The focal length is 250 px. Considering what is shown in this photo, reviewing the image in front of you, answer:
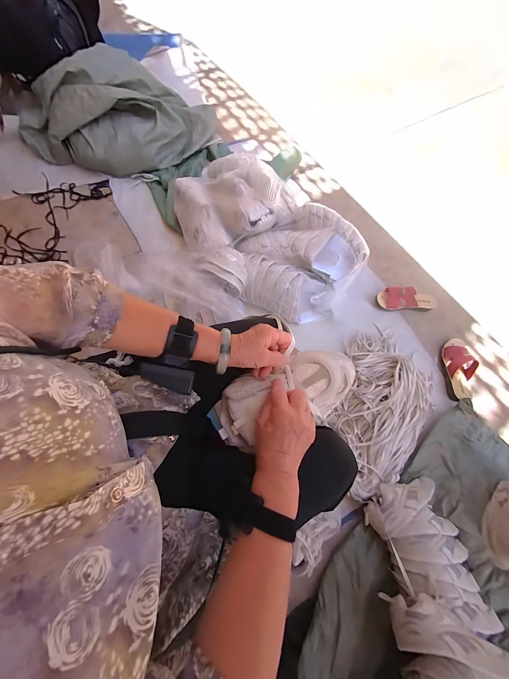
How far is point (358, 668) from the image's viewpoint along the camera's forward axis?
0.621m

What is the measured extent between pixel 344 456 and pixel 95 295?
425 mm

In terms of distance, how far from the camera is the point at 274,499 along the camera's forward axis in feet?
0.909

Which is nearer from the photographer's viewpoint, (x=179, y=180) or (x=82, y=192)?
(x=179, y=180)

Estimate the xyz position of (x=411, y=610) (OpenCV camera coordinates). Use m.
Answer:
(0.341, 0.588, 0.533)

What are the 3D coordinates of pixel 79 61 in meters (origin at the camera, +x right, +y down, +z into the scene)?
(-0.704, -1.112, 0.987)

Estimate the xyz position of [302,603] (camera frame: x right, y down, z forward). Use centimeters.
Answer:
(13.1, 71.7, 67.0)

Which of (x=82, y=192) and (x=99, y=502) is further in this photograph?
(x=82, y=192)

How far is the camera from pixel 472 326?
3.230 feet

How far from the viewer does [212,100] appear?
1378mm

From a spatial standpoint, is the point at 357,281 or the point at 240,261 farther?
the point at 357,281

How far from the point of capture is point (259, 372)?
0.385 meters

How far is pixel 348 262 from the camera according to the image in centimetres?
85.1

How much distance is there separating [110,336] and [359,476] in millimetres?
719

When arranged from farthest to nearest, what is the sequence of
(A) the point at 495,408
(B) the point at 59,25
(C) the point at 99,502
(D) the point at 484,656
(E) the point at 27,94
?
(E) the point at 27,94 > (B) the point at 59,25 > (A) the point at 495,408 > (D) the point at 484,656 > (C) the point at 99,502

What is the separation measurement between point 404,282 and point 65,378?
1.186 metres

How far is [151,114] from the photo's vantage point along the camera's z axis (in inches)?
40.59

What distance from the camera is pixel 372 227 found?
1.138 metres

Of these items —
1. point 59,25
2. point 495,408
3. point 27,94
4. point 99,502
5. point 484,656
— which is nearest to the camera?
point 99,502

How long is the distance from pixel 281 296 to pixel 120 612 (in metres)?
0.765

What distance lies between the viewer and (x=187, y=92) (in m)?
1.357

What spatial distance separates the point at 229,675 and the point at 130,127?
150.7 centimetres

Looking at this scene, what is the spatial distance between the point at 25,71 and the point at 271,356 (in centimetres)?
174.7
